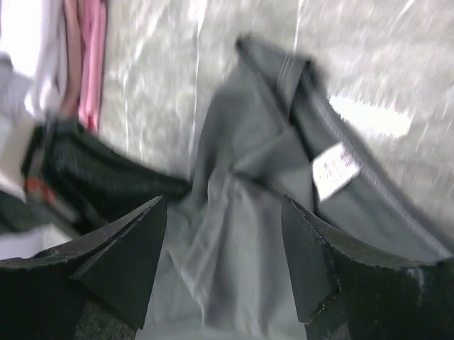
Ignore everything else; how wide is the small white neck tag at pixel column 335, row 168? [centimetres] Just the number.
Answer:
3.0
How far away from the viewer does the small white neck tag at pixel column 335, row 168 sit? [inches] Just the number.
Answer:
7.1
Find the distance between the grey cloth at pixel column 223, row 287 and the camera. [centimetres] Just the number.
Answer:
25.2
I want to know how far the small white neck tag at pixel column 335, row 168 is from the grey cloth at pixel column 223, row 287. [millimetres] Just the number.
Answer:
150
